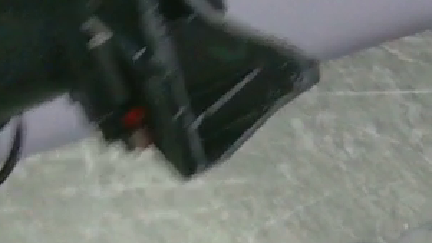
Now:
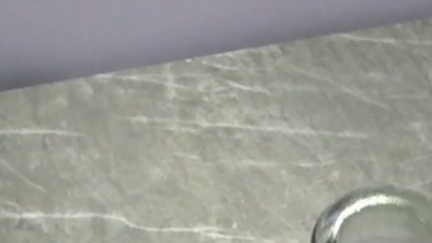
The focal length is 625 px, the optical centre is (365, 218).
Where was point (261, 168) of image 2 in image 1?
[169, 217]
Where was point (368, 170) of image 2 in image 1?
[249, 208]
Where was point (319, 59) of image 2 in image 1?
hidden
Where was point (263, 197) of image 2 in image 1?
[173, 240]
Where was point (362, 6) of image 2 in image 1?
hidden
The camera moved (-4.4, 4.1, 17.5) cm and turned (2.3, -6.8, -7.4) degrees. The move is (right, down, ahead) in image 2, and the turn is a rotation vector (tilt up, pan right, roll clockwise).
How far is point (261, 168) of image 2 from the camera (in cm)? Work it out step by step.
Same point in image 1: (169, 217)
Lens distortion: small
With the camera's turn undone = (169, 217) rotated by (-2.3, 6.8, 7.4) degrees = (248, 222)
Shift in y = 222 − 168 = 54 px
Pixels from centre = 222 − 218 = 4 px
Depth = (focal length × move down − pixels from centre × move ahead) / shift = (625 × 4.1 − 4 × 17.5) / 54 = (2562.5 − 70) / 54 = 2492.5 / 54 = 46.2 cm
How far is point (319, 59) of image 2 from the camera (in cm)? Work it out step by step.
Same point in image 1: hidden, so can't triangulate
Estimated depth ≈ 55.2 cm
